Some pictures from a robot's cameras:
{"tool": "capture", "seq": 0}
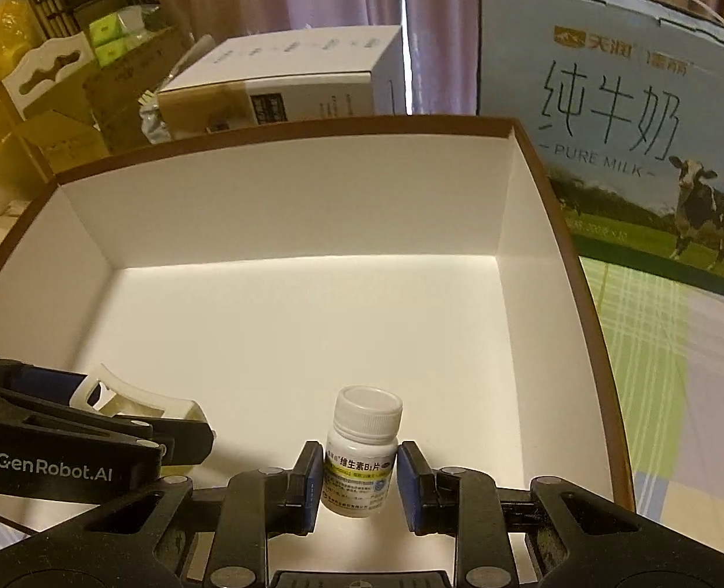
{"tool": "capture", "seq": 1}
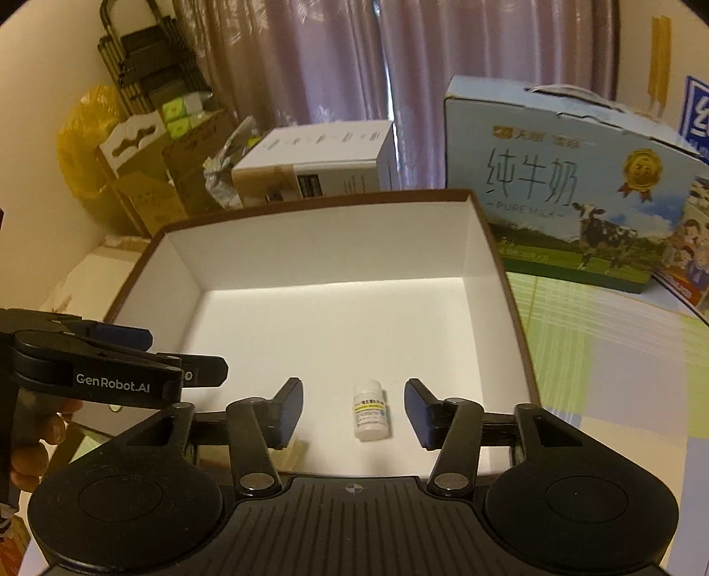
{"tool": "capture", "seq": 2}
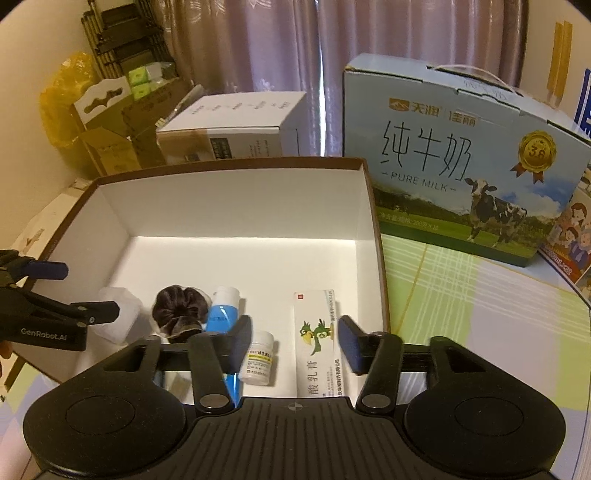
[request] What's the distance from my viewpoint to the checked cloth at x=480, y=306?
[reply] 26.1 cm
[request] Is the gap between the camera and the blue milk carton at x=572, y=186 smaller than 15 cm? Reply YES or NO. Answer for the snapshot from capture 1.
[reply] NO
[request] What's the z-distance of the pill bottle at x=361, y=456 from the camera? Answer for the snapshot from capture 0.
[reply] 12.7 cm
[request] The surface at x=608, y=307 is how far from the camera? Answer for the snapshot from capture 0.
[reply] 28.4 cm
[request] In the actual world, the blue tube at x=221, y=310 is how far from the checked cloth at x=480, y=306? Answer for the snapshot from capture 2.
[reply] 28.4 cm
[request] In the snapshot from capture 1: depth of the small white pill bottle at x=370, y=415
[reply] 25.4 cm
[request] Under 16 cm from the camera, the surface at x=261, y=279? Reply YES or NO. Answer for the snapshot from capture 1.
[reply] NO
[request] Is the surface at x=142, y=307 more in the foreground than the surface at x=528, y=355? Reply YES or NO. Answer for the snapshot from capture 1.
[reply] NO
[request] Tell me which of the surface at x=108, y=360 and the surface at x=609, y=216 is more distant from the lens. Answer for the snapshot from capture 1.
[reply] the surface at x=609, y=216
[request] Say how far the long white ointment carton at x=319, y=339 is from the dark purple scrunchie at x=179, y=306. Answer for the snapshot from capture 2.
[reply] 13.9 cm
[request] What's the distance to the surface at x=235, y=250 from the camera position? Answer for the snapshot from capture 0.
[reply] 33.5 cm
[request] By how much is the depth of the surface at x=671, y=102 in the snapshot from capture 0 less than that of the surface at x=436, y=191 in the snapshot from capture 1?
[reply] 8.9 cm
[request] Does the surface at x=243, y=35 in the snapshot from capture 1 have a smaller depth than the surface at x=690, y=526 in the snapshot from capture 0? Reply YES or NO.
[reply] NO
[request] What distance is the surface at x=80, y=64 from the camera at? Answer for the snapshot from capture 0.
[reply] 99.9 cm
